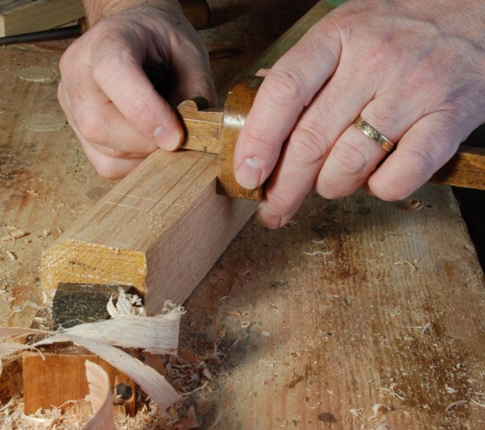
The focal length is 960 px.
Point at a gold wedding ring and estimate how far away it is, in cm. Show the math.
Position in the image: (374, 134)
Endpoints: (355, 119), (391, 149)
Span in pixels = √((391 - 355)² + (149 - 119)²) = 47 px
True span ≈ 2.2 cm
Depth = focal length × true span / span in pixels = 960 × 2.2 / 47 = 44.9 cm
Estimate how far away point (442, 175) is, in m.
0.468
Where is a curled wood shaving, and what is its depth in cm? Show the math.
Position in the image: (99, 398)
Endpoints: (93, 363), (103, 429)
Span in pixels = √((103 - 93)² + (429 - 363)²) = 67 px
True span ≈ 2.7 cm
Depth = focal length × true span / span in pixels = 960 × 2.7 / 67 = 38.7 cm
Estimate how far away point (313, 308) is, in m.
0.469
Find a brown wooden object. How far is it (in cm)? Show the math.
Position in the image: (232, 133)
Endpoints: (230, 196), (241, 79)
Span in pixels = √((241 - 230)² + (196 - 79)²) = 118 px
True span ≈ 5.7 cm
Depth = focal length × true span / span in pixels = 960 × 5.7 / 118 = 46.4 cm
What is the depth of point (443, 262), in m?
0.506
